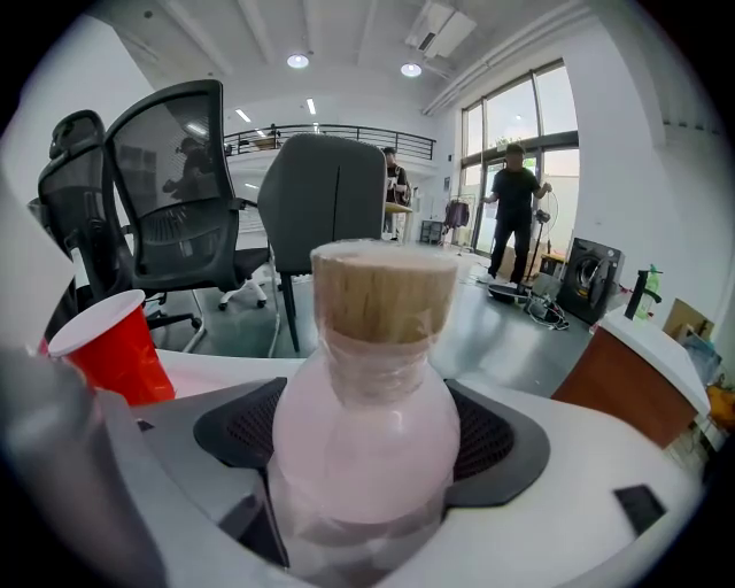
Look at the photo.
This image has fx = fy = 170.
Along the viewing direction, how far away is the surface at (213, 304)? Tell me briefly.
The surface at (213, 304) sits about 1.06 meters away.
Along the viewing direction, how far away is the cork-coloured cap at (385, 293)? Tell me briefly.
I'd estimate 0.05 meters.
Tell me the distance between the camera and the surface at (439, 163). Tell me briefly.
It's about 3.96 meters away.
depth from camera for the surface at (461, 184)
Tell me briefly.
Somewhere near 3.74 meters.
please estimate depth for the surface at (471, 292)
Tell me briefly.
Roughly 1.56 meters from the viewpoint.
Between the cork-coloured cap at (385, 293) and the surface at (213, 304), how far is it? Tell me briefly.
The distance is about 1.54 meters.
